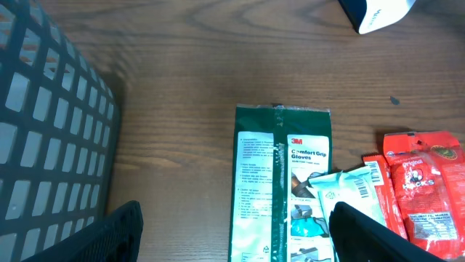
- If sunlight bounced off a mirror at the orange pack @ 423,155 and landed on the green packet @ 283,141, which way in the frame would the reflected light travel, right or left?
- left
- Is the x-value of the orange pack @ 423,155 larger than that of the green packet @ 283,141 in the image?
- yes
